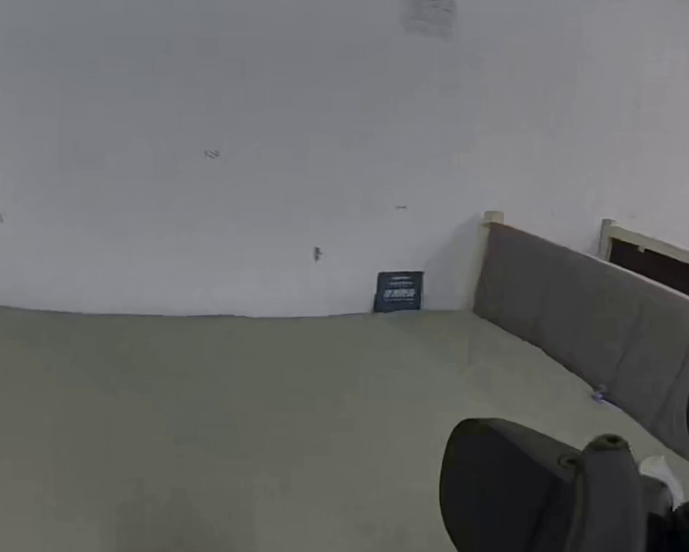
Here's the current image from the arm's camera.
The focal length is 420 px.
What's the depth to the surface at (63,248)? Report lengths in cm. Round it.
About 98 cm
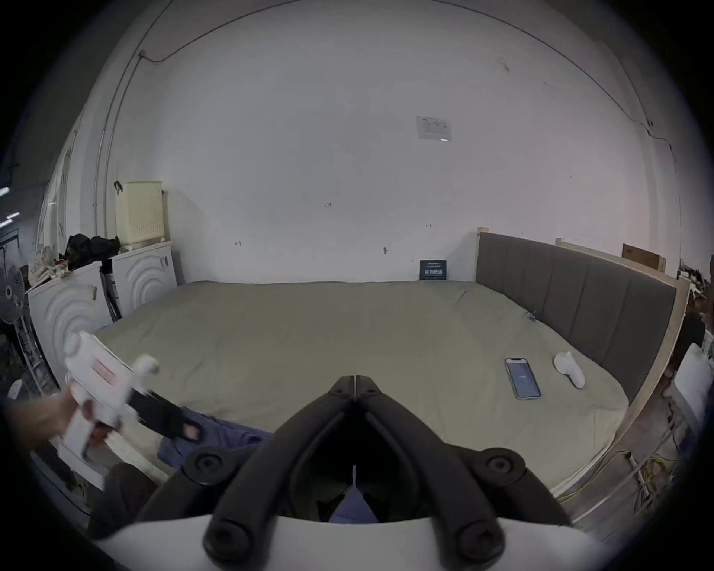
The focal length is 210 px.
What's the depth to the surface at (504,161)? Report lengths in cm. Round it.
About 103 cm
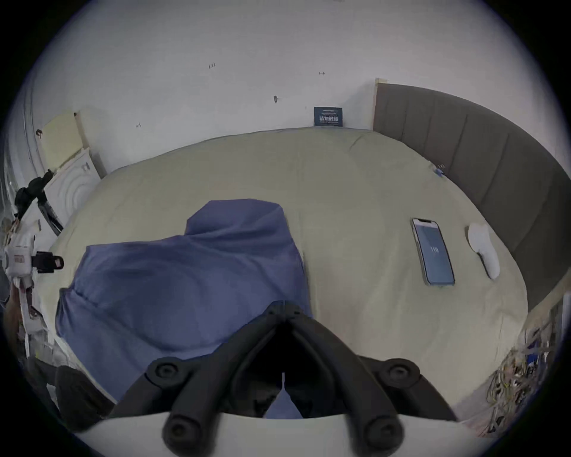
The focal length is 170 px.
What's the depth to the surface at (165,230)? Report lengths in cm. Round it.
About 31 cm
